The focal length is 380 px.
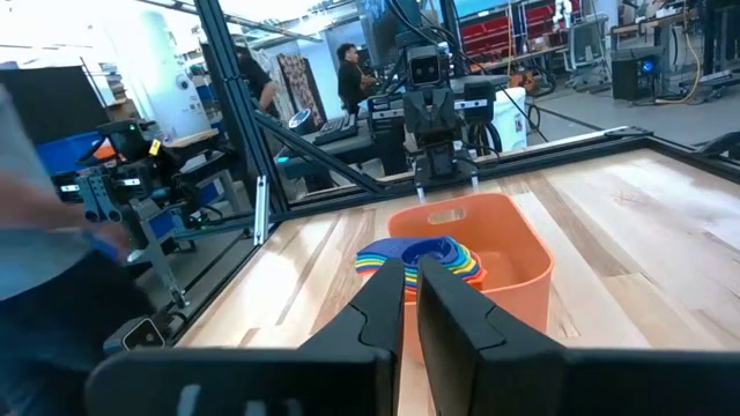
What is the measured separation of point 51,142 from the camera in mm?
2372

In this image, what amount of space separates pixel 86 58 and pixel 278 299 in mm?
4175

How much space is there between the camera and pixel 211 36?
71.0 centimetres

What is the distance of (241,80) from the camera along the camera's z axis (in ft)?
2.419

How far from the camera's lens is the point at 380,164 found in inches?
48.96

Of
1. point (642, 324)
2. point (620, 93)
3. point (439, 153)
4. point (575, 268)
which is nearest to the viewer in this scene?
point (642, 324)

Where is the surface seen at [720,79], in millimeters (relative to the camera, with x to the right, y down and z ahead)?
(3654, -1406, 3927)

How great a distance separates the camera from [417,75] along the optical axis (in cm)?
60.0

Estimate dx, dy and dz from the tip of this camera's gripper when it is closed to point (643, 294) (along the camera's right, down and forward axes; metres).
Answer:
(0.238, 0.058, 0.236)

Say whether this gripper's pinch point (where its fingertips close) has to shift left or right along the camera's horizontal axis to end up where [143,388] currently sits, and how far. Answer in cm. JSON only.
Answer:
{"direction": "left", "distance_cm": 3.2}

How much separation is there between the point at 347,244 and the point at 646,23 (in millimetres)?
5276

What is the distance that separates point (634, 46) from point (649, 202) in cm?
504.4

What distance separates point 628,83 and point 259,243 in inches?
202.12

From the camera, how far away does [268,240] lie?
738 millimetres

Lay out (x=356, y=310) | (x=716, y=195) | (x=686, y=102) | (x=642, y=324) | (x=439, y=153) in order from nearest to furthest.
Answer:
1. (x=356, y=310)
2. (x=642, y=324)
3. (x=716, y=195)
4. (x=439, y=153)
5. (x=686, y=102)

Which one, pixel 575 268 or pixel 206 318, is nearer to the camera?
pixel 575 268

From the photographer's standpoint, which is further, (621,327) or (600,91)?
(600,91)

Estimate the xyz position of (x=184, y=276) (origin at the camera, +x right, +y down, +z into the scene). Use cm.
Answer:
(-149.0, 50.7, 288.4)

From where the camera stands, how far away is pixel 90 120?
9.419 ft

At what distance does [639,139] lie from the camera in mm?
717

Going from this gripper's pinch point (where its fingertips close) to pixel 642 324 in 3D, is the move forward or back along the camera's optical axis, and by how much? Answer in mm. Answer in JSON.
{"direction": "forward", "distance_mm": 203}

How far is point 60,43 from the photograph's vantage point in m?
3.317

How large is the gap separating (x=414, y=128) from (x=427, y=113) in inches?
1.28

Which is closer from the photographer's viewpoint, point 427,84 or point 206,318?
point 206,318

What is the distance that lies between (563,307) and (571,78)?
5.246 m

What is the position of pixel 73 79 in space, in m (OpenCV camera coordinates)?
(-2.333, -1.020, 2.844)

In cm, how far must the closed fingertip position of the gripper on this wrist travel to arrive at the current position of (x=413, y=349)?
24.7
